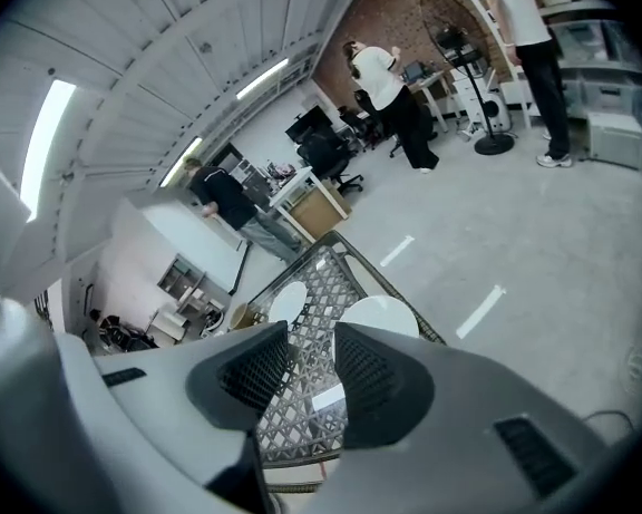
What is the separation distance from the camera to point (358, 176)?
8.130ft

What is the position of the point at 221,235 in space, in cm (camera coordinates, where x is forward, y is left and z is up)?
(423.0, 278.0, 55.9)

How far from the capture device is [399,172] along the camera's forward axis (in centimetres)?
191.8

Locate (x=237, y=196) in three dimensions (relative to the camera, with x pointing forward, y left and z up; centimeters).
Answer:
(143.9, 79.3, 56.9)

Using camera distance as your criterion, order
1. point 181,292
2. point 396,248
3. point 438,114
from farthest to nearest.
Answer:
point 181,292 > point 438,114 > point 396,248

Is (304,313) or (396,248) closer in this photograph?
(304,313)

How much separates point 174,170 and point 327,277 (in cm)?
370.7

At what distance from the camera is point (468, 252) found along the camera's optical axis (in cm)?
83.2

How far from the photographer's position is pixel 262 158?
4252 mm

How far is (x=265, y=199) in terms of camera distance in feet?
16.281

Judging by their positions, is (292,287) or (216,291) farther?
(216,291)

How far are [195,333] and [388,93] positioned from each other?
4.583 meters

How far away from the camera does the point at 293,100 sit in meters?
3.660

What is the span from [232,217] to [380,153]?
2884 millimetres

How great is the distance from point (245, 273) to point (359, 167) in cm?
325.7

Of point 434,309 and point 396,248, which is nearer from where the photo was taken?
point 434,309

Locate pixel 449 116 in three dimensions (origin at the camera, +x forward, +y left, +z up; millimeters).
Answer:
(1790, -2107, 2183)

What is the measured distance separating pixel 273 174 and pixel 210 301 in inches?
101.19

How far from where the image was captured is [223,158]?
4.097 meters

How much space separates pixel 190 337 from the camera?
2.697 metres

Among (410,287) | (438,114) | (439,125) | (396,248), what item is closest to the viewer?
(410,287)

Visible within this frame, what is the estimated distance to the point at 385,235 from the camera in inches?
56.29

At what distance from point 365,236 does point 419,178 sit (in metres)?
0.897
